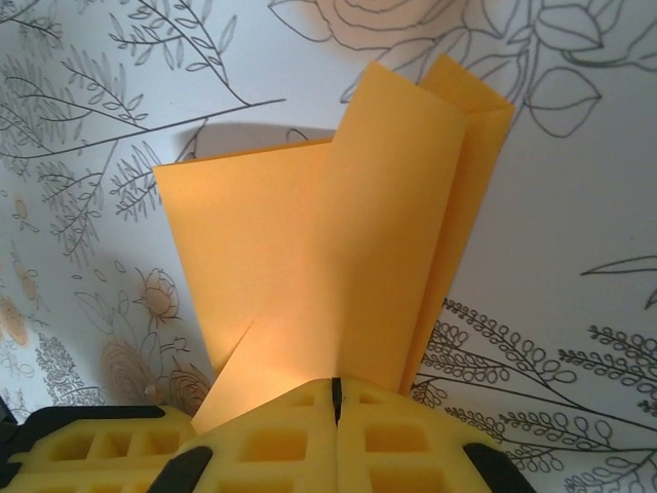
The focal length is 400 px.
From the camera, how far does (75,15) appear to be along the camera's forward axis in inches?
4.48

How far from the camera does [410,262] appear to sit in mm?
76

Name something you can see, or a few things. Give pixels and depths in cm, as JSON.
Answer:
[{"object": "folded orange paper", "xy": [340, 226], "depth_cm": 8.0}]

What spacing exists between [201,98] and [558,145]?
78 millimetres

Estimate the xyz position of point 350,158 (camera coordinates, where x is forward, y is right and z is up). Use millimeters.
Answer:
(75, 4, 16)

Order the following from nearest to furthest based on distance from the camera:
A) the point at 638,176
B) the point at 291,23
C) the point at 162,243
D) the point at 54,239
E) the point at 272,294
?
1. the point at 638,176
2. the point at 291,23
3. the point at 272,294
4. the point at 162,243
5. the point at 54,239

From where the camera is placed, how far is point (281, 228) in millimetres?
92

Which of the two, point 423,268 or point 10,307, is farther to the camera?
point 10,307

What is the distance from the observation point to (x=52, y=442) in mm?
115

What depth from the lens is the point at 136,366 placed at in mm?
152

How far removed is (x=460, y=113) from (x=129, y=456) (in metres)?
0.125

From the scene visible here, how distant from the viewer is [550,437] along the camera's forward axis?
0.073 meters

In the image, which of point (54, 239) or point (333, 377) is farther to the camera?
point (54, 239)

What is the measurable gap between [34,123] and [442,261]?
6.01 inches

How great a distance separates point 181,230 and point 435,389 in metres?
0.078

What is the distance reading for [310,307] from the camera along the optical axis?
0.301ft

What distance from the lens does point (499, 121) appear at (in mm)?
64

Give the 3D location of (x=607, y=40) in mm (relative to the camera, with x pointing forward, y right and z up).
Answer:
(54, 38, 28)
